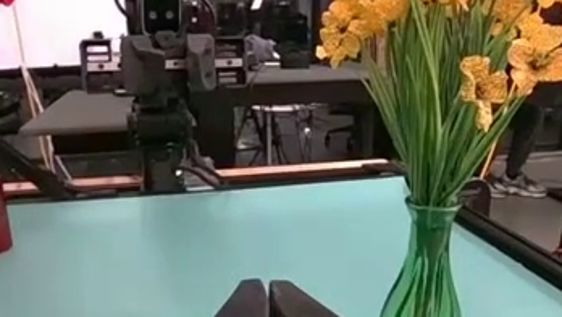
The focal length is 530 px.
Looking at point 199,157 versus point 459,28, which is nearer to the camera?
point 459,28

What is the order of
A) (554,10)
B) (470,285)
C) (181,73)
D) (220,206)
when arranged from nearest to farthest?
(554,10), (470,285), (181,73), (220,206)

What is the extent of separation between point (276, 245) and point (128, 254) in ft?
0.553

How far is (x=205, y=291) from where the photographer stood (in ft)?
1.610

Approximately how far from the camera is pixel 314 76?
1.206 m

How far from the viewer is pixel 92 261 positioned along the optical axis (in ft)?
1.797

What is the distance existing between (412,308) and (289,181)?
0.473m

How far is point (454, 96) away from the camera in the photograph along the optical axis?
0.327 meters

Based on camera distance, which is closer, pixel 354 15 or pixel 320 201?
pixel 354 15

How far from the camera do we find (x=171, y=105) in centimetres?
72.1

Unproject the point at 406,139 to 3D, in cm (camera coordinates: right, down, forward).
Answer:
(7.8, -1.1, 34.6)

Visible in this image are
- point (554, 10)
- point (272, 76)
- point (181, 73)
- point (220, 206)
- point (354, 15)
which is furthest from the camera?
point (272, 76)

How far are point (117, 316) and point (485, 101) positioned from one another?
34.1 centimetres

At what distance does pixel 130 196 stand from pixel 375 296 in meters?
0.415

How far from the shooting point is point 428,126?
1.094 feet

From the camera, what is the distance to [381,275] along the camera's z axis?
529mm

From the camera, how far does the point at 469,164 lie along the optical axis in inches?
13.28

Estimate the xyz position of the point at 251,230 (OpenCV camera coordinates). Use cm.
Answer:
(-3.8, 8.9, 64.1)

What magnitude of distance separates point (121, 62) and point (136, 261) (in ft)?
0.692

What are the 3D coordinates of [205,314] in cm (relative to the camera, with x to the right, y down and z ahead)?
(-6.7, 13.9, 45.2)

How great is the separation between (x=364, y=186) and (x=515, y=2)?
523 millimetres

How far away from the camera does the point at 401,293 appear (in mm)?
378
